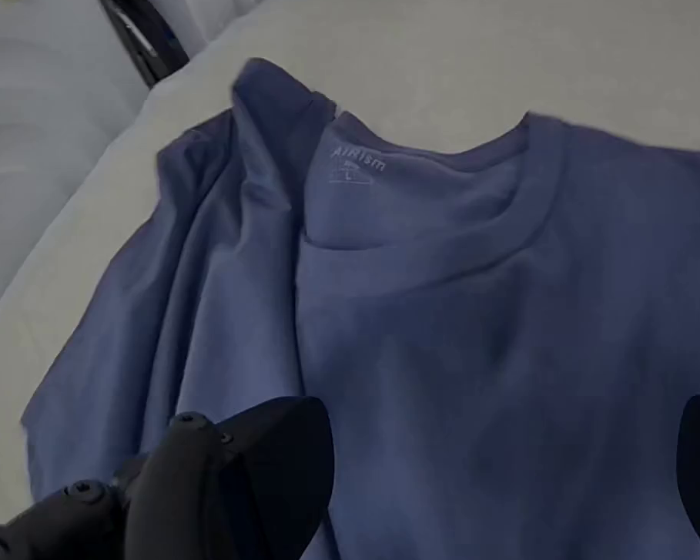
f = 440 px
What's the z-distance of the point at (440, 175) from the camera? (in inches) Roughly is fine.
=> Around 8 inches.
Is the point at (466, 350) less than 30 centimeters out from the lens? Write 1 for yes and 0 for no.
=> 1
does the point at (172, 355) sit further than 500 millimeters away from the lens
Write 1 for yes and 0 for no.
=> 0
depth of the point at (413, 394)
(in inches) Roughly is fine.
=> 6 inches.
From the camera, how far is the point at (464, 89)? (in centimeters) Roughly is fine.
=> I'd say 24 centimeters.
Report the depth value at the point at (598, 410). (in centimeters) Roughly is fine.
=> Approximately 13 centimeters.
